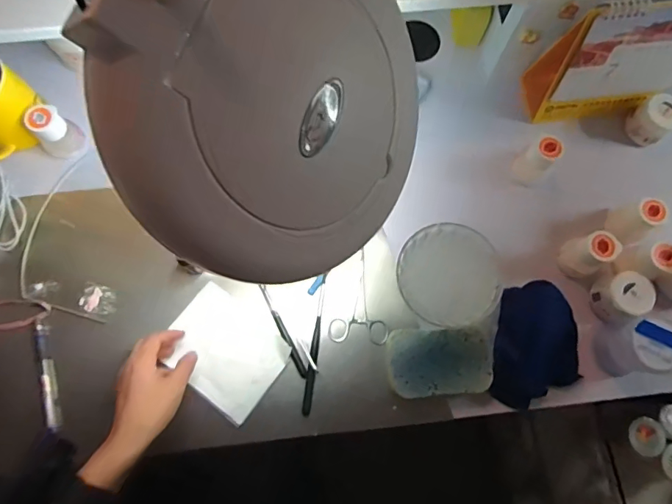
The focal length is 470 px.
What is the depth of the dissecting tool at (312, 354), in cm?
56.0
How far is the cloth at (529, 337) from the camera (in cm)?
56.0
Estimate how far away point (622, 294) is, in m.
0.531
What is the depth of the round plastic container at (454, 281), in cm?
56.2
